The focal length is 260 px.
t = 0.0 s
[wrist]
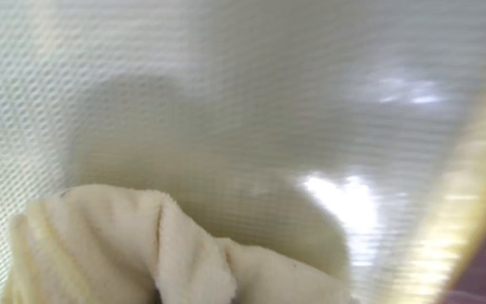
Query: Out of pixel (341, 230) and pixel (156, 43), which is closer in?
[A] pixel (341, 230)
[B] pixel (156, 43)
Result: B
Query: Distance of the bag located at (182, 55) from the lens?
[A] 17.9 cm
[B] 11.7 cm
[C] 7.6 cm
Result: C
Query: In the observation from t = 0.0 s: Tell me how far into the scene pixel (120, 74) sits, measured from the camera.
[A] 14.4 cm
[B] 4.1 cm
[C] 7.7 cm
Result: C
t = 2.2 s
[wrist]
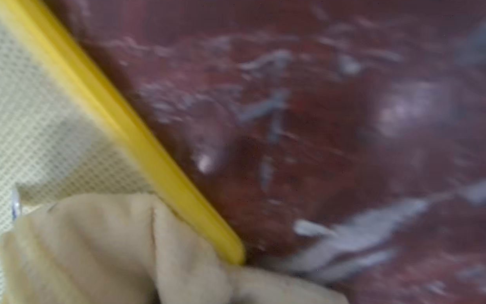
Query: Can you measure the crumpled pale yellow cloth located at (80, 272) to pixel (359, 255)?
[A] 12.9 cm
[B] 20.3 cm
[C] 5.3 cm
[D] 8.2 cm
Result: D
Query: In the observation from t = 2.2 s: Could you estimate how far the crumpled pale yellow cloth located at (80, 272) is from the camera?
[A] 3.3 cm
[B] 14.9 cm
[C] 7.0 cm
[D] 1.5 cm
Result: C
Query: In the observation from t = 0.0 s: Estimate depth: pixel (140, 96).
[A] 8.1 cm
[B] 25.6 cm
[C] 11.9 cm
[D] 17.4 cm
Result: A
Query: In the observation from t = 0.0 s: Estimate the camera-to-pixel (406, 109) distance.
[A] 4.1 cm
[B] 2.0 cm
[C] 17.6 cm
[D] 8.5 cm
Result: D
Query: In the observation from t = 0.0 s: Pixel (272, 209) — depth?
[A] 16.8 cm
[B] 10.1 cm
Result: B
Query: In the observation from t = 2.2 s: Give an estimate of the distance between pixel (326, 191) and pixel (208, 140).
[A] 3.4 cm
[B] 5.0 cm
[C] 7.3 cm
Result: A
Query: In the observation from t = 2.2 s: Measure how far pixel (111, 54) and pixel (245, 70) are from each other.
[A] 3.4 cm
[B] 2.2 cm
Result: A
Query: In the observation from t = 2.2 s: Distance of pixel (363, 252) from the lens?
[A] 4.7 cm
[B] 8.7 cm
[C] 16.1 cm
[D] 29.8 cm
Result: B
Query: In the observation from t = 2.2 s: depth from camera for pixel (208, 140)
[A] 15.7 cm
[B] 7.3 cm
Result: B
